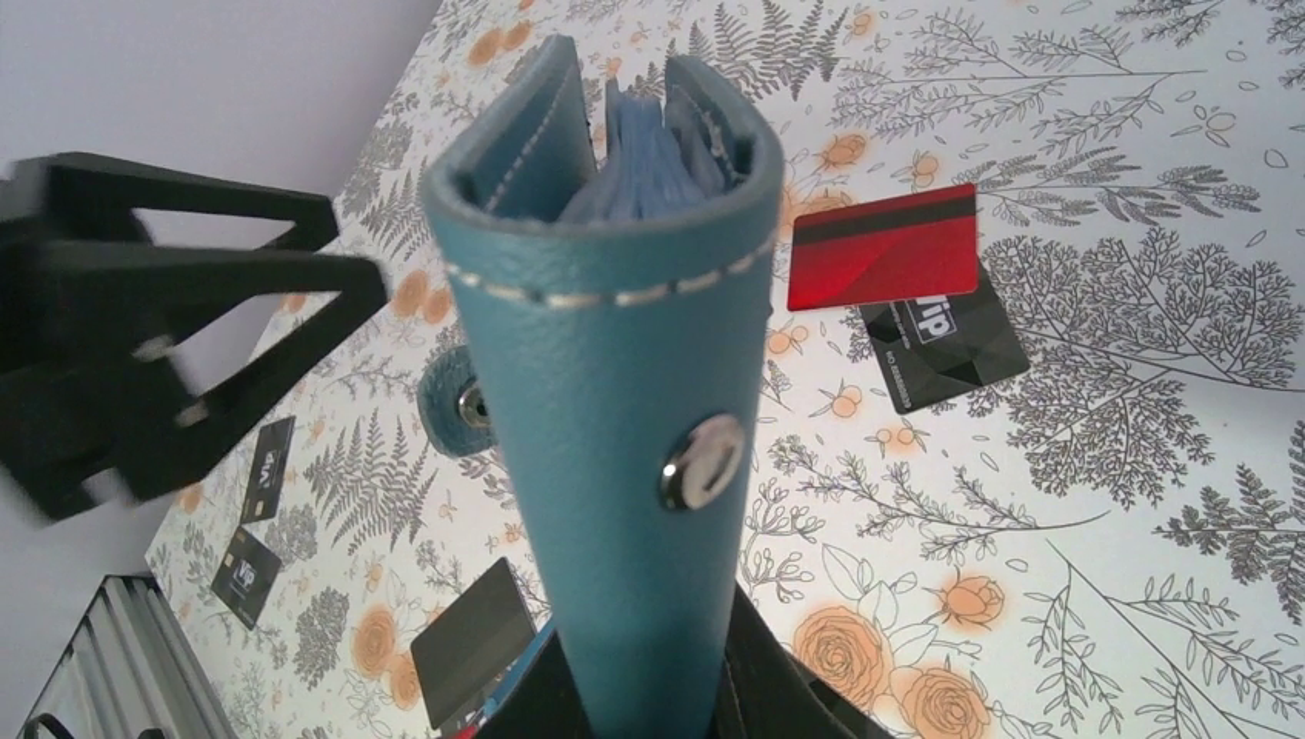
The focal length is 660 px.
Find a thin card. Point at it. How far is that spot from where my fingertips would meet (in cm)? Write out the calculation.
Where the fingertips would meet: pixel (668, 610), depth ≈ 9.5 cm
Thin card: pixel (251, 562), depth ≈ 51.0 cm
Ahead = object depth - fingertip depth = 51.0 - 9.5 = 41.5 cm
Right of the fingertips ≈ -31.6 cm
Down from the fingertips ≈ 11.2 cm
Straight-line distance = √(ahead² + right² + down²) = √(41.5² + (-31.6)² + 11.2²) = 53.4 cm
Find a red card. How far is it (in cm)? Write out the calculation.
Location: (890, 250)
Edges: (792, 258), (975, 237)
Span in pixels = √((975 - 792)² + (258 - 237)²) = 184 px
Physical span ≈ 8.3 cm
Distance from the camera = focal length · physical span / span in pixels = 660 · 8.3 / 184 = 29.8 cm
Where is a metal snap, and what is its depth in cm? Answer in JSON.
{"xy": [699, 468], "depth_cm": 4.6}
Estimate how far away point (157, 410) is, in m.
0.170
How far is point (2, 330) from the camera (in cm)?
16.1
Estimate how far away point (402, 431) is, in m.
0.460
